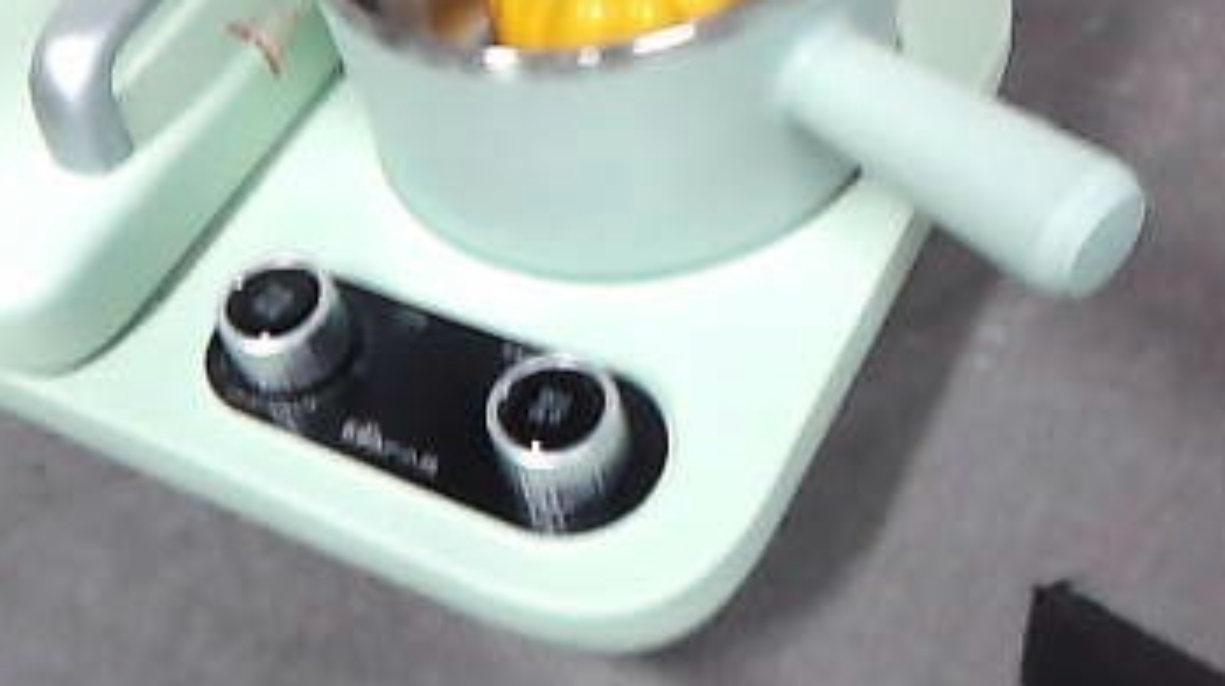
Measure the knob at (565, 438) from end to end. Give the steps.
Real size ≈ 3.9 cm
Edge pixels: (527, 358), (596, 503)
Size in pixels = √((596 − 527)² + (503 − 358)²) = 161 px
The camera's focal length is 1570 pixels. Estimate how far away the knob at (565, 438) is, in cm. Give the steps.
Distance = focal length × real size / size in pixels = 1570 × 3.9 / 161 = 38.0 cm
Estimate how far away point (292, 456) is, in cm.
41.0
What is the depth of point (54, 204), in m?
0.441
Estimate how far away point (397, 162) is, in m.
0.435
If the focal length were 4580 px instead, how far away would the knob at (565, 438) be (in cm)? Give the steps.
Distance = focal length × real size / size in pixels = 4580 × 3.9 / 161 = 110.9 cm
